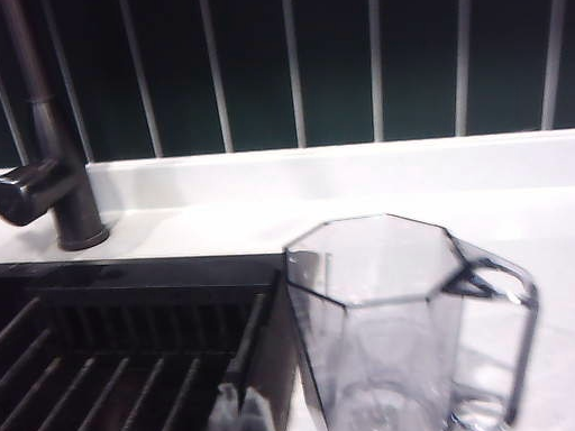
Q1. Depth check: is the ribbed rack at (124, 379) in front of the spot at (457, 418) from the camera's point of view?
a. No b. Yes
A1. a

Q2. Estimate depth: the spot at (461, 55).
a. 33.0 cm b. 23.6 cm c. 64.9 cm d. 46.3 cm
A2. d

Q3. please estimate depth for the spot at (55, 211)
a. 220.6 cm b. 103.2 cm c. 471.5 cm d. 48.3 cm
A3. d

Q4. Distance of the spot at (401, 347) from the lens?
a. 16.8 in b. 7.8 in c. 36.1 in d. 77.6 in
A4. b

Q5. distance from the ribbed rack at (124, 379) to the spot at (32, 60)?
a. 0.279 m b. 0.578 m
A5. a

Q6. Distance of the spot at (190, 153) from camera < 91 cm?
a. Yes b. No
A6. a

